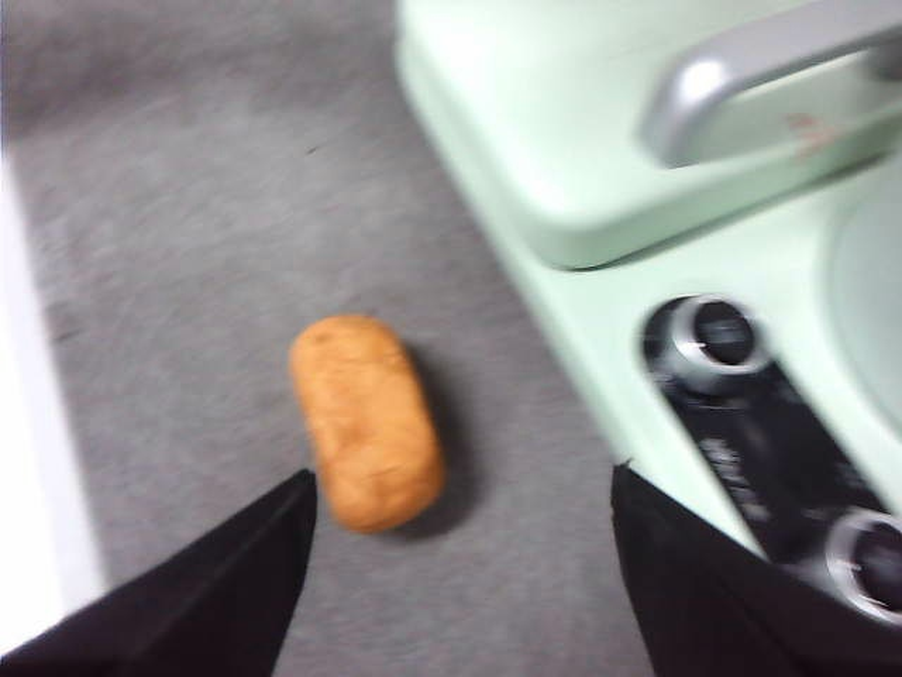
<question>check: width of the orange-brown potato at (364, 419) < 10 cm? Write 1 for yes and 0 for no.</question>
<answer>1</answer>
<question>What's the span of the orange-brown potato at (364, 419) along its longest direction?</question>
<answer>88 mm</answer>
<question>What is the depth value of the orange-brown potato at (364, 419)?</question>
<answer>240 mm</answer>
